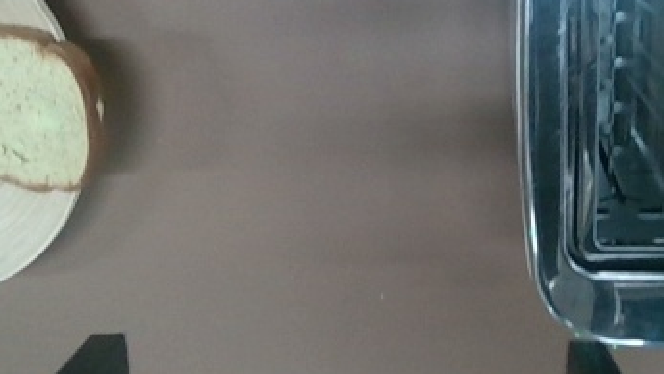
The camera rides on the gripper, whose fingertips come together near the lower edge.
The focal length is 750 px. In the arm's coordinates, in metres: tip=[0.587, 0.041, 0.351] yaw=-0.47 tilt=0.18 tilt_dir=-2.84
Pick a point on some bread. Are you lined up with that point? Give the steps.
Bread: pixel (16, 87)
Going straight down, the gripper lands at: (448, 50)
Gap right in the image ≈ -0.286 m
Gap up in the image ≈ -0.020 m
Image right, in the arm's axes = (cos(yaw), sin(yaw)) = (cos(-0.47), sin(-0.47)) = (0.892, -0.453)
Image up, in the arm's axes = (-sin(yaw), cos(yaw)) = (0.453, 0.892)
Move = gap right · image right + gap up · image up = -0.286 · (0.892, -0.453) + (-0.020) · (0.453, 0.892) = (-0.264, 0.112) m
Target = tip + move = (0.587, 0.041) + (-0.264, 0.112) = (0.323, 0.153) m
Length of the move = √((-0.264)² + 0.112²) = 0.287 m
Lined up (within 0.02 m)? 0.287 ≥ 0.02, so no
